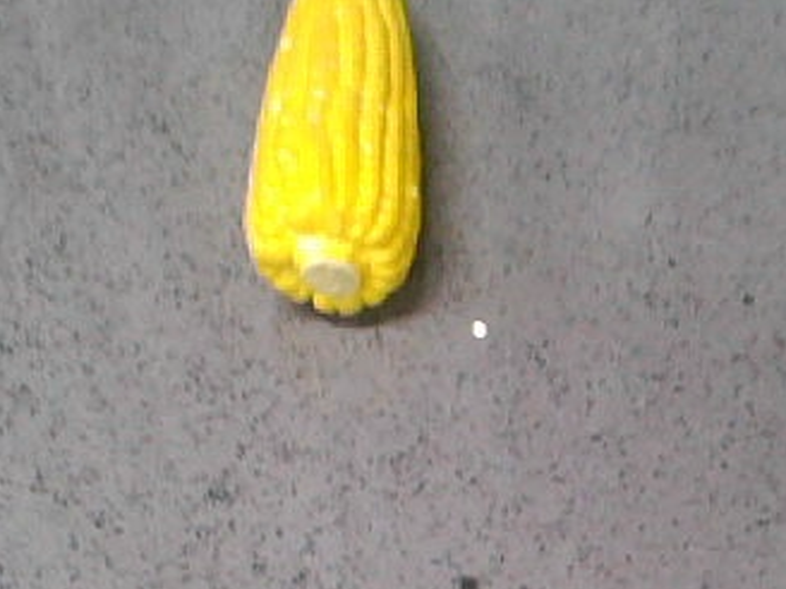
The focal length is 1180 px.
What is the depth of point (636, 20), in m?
0.456
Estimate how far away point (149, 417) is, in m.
0.335
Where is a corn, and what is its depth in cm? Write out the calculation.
Position in the image: (331, 223)
Opposite edges: (260, 124), (418, 129)
Size in pixels = sqrt((418 - 260)^2 + (129 - 124)^2) = 158 px
True size: about 4.8 cm
Distance = focal length * true size / size in pixels = 1180 * 4.8 / 158 = 35.8 cm
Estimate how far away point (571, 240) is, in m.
0.379
